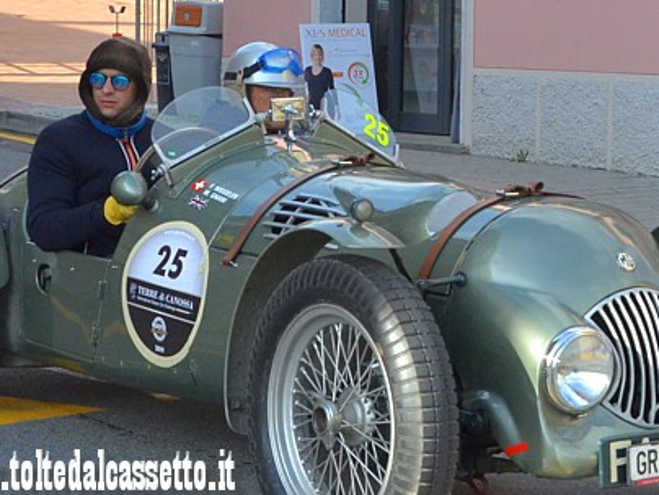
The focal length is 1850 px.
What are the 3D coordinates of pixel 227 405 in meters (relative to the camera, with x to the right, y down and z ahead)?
(-0.31, 0.48, 5.65)

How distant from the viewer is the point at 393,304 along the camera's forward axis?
4.88m

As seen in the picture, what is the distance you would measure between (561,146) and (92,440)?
1003cm

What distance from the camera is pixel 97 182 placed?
6.79 meters

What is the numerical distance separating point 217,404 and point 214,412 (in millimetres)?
1098

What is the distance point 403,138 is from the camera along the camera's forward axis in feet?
60.1

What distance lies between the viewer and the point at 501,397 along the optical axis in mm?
5019

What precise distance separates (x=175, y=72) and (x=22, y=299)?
499 inches

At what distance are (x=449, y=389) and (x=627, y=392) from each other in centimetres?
59

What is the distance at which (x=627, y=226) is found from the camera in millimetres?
5415

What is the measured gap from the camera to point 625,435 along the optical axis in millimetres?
4955

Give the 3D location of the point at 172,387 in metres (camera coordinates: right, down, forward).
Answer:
(-0.51, 0.46, 6.06)

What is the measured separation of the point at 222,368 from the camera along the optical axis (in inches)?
228

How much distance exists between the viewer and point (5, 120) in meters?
18.4

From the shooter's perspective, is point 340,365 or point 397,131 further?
point 397,131

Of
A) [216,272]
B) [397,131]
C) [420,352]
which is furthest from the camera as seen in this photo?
[397,131]

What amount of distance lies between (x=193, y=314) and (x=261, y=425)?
72 cm

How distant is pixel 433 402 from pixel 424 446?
0.11m

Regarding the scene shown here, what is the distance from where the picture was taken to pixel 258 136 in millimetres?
6340

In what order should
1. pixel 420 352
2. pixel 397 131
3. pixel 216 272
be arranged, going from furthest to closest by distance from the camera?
pixel 397 131, pixel 216 272, pixel 420 352

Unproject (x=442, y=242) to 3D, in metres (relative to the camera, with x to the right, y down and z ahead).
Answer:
(0.33, -0.01, 5.37)

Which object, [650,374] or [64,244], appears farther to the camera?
[64,244]

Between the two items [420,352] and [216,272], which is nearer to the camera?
[420,352]
